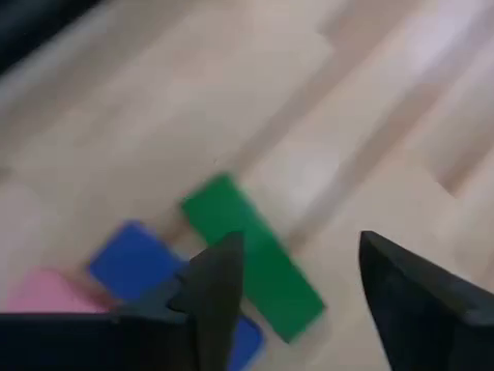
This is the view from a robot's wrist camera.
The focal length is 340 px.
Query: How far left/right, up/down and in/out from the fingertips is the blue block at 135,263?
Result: To get to the blue block at 135,263: 0.063 metres to the left, 0.014 metres down and 0.013 metres forward.
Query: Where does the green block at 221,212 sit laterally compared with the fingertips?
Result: It's 0.032 metres to the left.
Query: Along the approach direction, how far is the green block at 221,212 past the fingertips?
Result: 0.028 metres ahead.
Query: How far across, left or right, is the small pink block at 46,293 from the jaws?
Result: 0.093 metres to the left.
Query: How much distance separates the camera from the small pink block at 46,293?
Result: 0.120 metres.
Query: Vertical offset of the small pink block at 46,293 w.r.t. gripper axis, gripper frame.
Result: You need 0.021 metres down.
